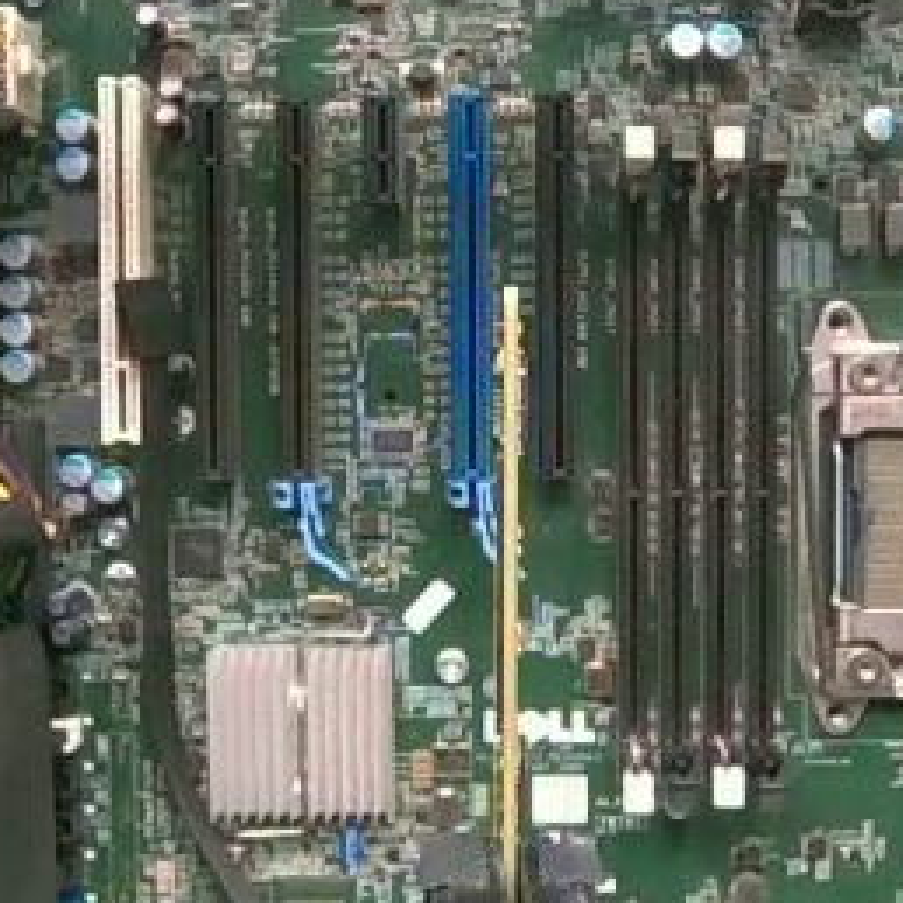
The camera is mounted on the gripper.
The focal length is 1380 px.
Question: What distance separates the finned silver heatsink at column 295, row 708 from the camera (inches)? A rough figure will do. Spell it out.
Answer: thirteen inches

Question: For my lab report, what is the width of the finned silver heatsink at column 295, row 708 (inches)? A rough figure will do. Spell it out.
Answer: two inches

